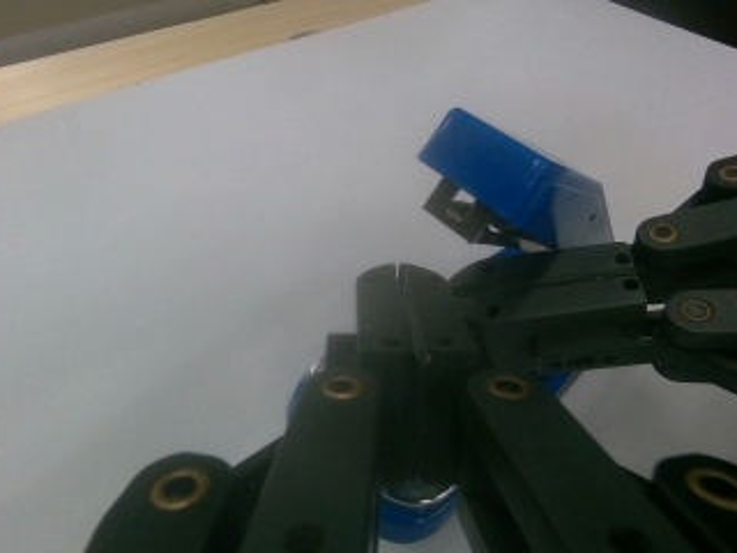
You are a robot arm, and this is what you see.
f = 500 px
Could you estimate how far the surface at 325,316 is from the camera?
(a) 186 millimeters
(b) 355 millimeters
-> a
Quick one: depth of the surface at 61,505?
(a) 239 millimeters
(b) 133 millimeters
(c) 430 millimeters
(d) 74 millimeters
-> b
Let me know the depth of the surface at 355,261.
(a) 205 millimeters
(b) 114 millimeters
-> a
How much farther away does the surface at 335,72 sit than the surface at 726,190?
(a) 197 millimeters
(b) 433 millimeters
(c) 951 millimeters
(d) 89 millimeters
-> a
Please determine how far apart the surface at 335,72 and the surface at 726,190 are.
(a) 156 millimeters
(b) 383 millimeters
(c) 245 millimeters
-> c
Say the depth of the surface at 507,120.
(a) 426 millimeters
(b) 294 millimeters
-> b
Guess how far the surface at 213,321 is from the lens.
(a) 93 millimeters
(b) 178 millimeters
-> b
